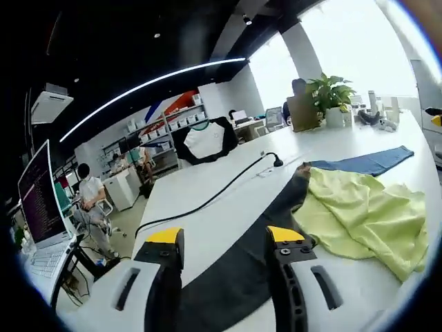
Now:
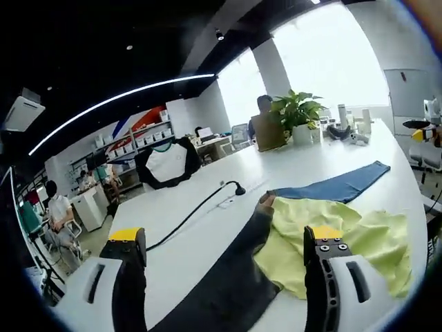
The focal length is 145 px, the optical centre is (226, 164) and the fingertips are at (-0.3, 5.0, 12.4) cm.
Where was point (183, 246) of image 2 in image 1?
[223, 209]
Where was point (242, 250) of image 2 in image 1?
[282, 208]
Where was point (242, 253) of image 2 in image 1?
[282, 210]
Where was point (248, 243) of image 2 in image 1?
[288, 202]
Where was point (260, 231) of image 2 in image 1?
[298, 192]
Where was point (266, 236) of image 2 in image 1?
[303, 198]
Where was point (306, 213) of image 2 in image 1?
[338, 181]
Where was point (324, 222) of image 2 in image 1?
[353, 188]
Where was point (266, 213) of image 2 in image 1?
[304, 177]
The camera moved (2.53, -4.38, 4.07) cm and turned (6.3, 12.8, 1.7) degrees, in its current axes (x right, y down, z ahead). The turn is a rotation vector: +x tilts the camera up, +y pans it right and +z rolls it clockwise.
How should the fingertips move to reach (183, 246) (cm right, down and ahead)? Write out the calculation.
In image 1: (223, 209)
Lens distortion: too large to triangulate
Depth ≈ 30.1 cm
Right of the camera ≈ -10.5 cm
Down from the camera ≈ 20.0 cm
From the fingertips = (right, down, depth) - fingertips = (-10.5, 20.0, 30.1) - (-0.3, 5.0, 12.4) = (-10.2, 15.0, 17.7) cm
Between the fingers? no
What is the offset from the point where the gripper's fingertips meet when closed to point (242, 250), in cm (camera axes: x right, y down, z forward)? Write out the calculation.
In image 1: (282, 208)
Lens distortion: too large to triangulate
Depth ≈ 23.6 cm
Right of the camera ≈ 3.1 cm
Down from the camera ≈ 16.2 cm
From the fingertips = (right, down, depth) - fingertips = (3.1, 16.2, 23.6) - (-0.3, 5.0, 12.4) = (3.4, 11.2, 11.2) cm
Between the fingers? no
